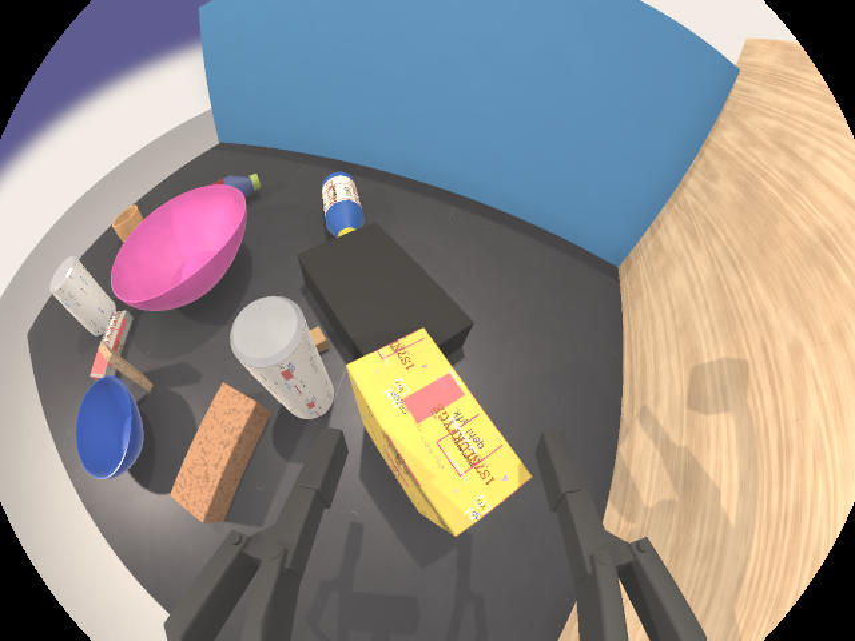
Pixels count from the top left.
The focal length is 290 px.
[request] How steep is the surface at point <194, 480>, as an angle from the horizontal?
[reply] Around 0°
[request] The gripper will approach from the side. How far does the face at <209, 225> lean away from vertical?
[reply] Around 44°
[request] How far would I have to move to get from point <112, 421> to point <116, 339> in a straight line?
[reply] Around 12 cm
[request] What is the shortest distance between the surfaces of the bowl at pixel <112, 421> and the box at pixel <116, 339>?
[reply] Around 4 cm
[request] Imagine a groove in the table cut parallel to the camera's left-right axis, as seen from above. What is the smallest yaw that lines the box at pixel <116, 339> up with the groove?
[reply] Around 83°
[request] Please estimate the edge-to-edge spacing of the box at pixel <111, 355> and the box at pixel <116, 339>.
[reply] Around 6 cm
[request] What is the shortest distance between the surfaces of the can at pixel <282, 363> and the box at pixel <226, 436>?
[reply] Around 2 cm
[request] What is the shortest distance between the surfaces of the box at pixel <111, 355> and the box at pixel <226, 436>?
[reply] Around 13 cm
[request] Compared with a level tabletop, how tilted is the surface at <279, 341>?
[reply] Around 1°
